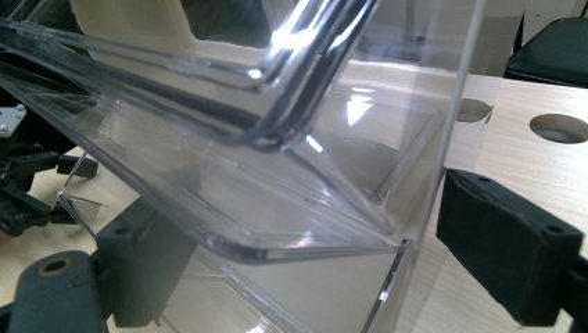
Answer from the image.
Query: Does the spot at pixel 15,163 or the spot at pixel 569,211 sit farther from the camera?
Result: The spot at pixel 15,163.
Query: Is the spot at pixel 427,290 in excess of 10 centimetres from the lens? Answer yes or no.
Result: Yes.
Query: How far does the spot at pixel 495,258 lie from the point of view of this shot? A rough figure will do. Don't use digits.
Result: Eight centimetres.
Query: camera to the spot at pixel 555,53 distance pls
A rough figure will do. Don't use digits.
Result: Eighty-four centimetres.
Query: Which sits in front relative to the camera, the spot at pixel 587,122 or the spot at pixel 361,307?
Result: The spot at pixel 361,307.
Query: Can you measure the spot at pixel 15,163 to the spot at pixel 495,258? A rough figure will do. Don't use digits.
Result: Forty-three centimetres.
